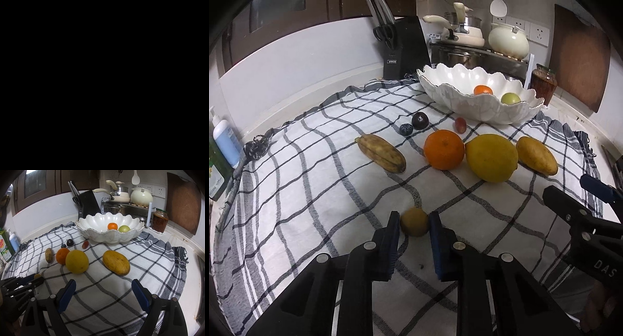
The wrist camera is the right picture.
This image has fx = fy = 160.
- nearer of the red grape @ (460, 124) and the checked cloth @ (312, 194): The checked cloth.
- larger camera distance the small yellow-brown fruit @ (414, 221) or the mango @ (537, 155): The mango.
- the browned banana @ (381, 152) real width: 1.2 in.
